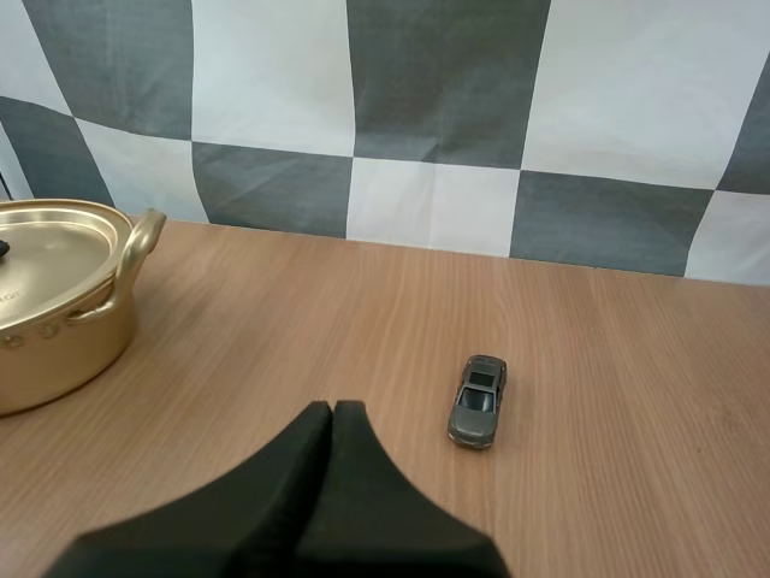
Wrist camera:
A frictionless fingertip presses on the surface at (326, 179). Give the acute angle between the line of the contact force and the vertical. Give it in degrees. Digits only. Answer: 66
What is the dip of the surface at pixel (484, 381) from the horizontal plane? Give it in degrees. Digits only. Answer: 3
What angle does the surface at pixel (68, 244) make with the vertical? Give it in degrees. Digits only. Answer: 77
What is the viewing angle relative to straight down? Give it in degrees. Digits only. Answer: 56
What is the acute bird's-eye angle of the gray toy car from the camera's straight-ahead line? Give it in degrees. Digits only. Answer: 19
